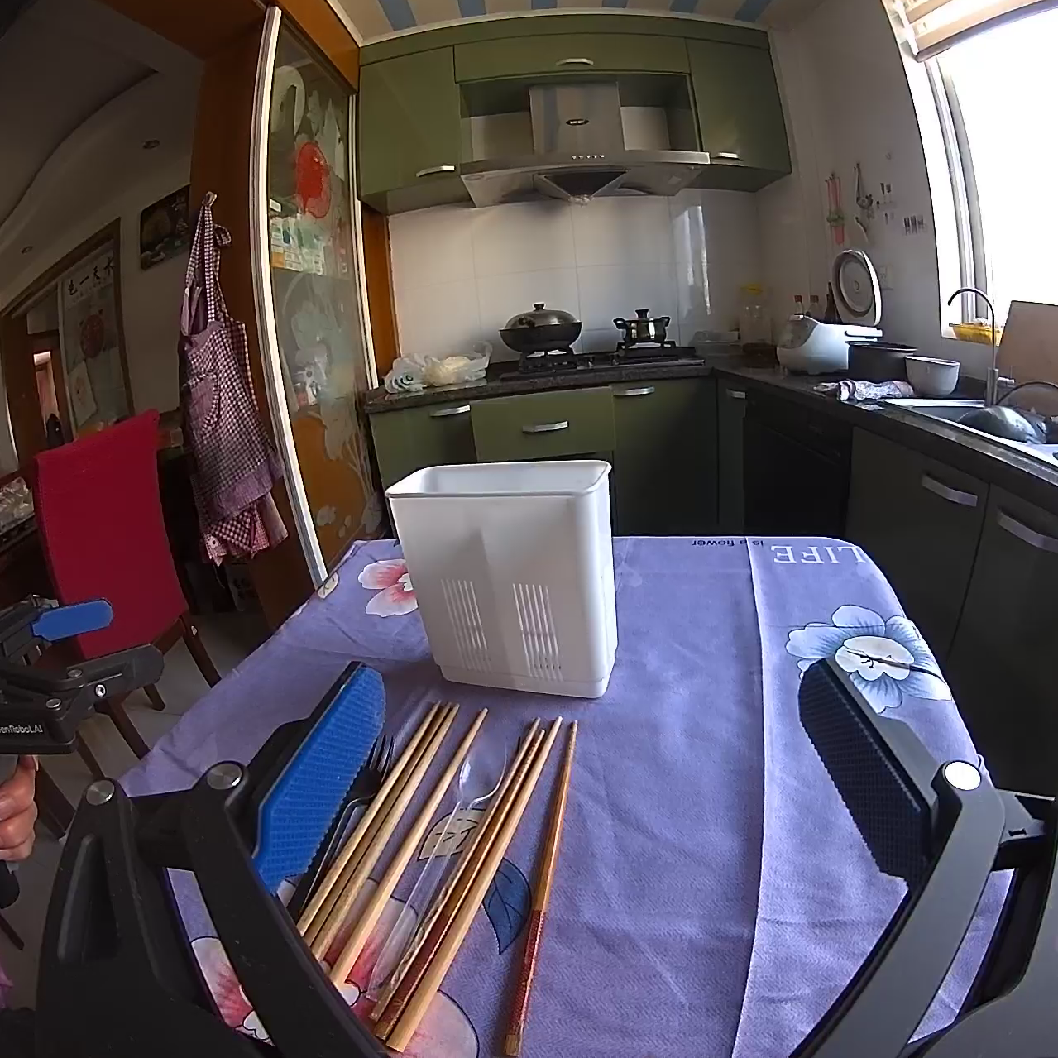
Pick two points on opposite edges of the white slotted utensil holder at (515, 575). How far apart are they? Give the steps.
Real size ~ 16.8 cm
Edge pixels: (497, 461), (507, 689)
Size in pixels = sqrt((507 - 497)**2 + (689 - 461)**2) = 228 px
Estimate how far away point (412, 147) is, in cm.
149.9
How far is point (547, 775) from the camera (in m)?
0.29
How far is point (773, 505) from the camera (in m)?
1.42
